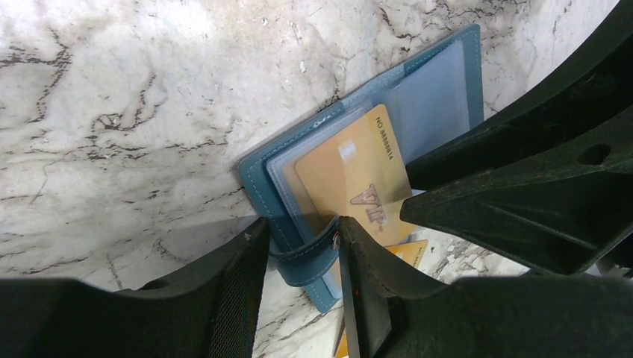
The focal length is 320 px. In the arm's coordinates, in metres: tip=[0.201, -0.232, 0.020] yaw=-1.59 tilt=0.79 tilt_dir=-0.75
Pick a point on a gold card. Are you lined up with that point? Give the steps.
Gold card: at (350, 171)
Spot straight below the gripper: (299, 220)
Gap right in the picture ≈ 0.028 m
Gap up in the picture ≈ 0.021 m
Picture right, in the arm's axes = (cos(yaw), sin(yaw)) = (cos(-1.59), sin(-1.59)) = (-0.019, -1.000)
Picture up, in the arm's axes = (-sin(yaw), cos(yaw)) = (1.000, -0.019)
Move = gap right × picture right + gap up × picture up = 0.028 × (-0.019, -1.000) + 0.021 × (1.000, -0.019) = (0.020, -0.028) m
Target = tip + move = (0.201, -0.232) + (0.020, -0.028) = (0.221, -0.260) m
Distance to move = √(0.020² + (-0.028)²) = 0.034 m
Lined up (within 0.02 m)? 0.034 ≥ 0.02, so no
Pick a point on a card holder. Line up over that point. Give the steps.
Card holder: at (304, 259)
Spot straight below the gripper: (299, 220)
Gap right in the picture ≈ -0.003 m
Gap up in the picture ≈ -0.016 m
Picture right, in the arm's axes = (cos(yaw), sin(yaw)) = (cos(-1.59), sin(-1.59)) = (-0.019, -1.000)
Picture up, in the arm's axes = (-sin(yaw), cos(yaw)) = (1.000, -0.019)
Move = gap right × picture right + gap up × picture up = -0.003 × (-0.019, -1.000) + (-0.016) × (1.000, -0.019) = (-0.016, 0.003) m
Target = tip + move = (0.201, -0.232) + (-0.016, 0.003) = (0.185, -0.229) m
Distance to move = √((-0.016)² + 0.003²) = 0.016 m
Lined up before moving (within 0.02 m)? 0.016 < 0.02, so yes
